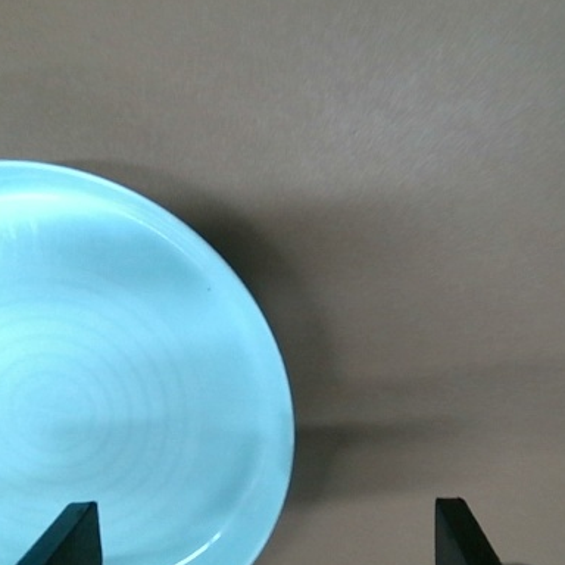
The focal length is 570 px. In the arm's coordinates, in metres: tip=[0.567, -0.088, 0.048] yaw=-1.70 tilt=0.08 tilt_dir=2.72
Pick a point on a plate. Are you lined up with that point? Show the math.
Plate: at (50, 390)
Going straight down, the gripper lands at: (278, 435)
Error right in the picture ~ -0.088 m
Error up in the picture ~ 0.016 m
Picture right, in the arm's axes = (cos(yaw), sin(yaw)) = (cos(-1.70), sin(-1.70)) = (-0.129, -0.992)
Picture up, in the arm's axes = (-sin(yaw), cos(yaw)) = (0.992, -0.129)
Move = error right * picture right + error up * picture up = -0.088 * (-0.129, -0.992) + 0.016 * (0.992, -0.129) = (0.027, 0.085) m
Target = tip + move = (0.567, -0.088) + (0.027, 0.085) = (0.594, -0.003) m
Distance to move = sqrt(0.027**2 + 0.085**2) = 0.089 m
Lined up (within 0.02 m)? 0.089 >= 0.02, so no
